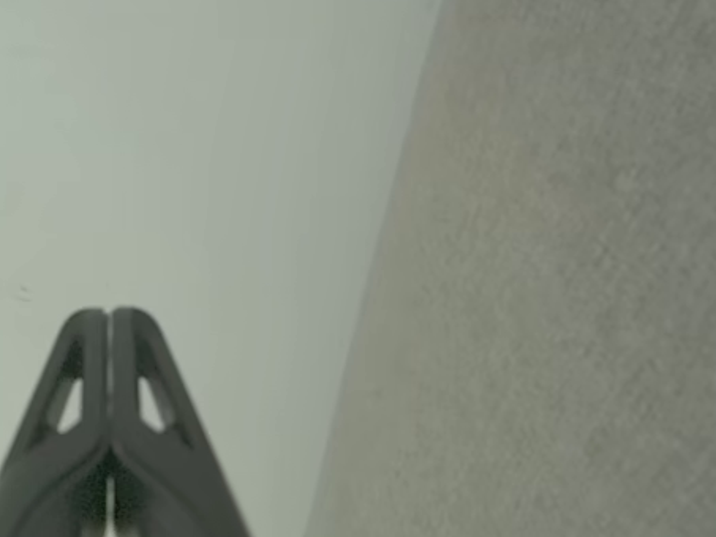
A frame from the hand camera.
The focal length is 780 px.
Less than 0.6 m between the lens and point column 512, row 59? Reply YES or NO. YES
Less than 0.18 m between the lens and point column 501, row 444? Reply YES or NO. NO
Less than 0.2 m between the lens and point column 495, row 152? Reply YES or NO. NO
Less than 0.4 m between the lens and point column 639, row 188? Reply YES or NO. YES
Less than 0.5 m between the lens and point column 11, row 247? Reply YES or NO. NO
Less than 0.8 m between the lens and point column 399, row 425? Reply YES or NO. YES
